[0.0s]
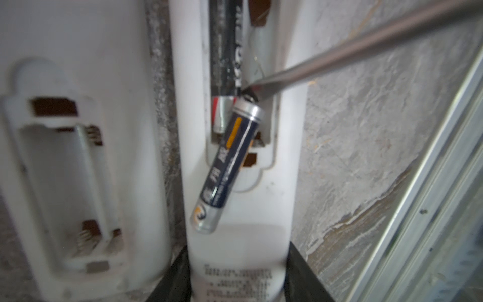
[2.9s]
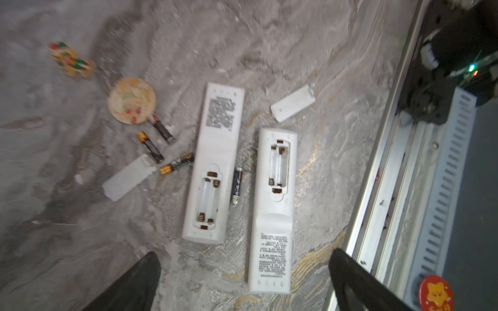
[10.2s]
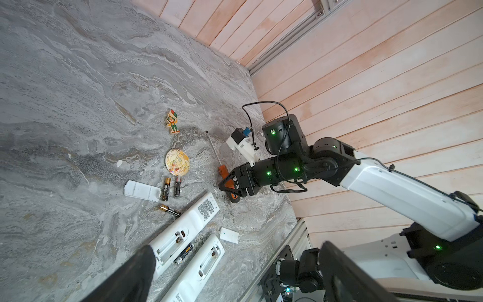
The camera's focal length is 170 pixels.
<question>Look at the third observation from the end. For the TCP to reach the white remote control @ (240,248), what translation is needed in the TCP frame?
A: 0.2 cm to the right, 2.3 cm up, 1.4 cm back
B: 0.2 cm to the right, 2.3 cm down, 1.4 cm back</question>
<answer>A: 0.2 cm to the right, 2.3 cm up, 1.4 cm back</answer>
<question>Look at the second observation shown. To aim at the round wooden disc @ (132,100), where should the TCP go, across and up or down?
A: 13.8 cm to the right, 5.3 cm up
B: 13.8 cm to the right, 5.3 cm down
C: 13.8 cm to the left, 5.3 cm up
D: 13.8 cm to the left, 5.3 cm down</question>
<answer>C: 13.8 cm to the left, 5.3 cm up</answer>
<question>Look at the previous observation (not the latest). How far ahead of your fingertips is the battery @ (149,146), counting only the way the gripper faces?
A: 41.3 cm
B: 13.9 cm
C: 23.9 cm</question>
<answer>B: 13.9 cm</answer>
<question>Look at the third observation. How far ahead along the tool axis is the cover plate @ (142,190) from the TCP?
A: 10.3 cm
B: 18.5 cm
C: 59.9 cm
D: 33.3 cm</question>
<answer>B: 18.5 cm</answer>
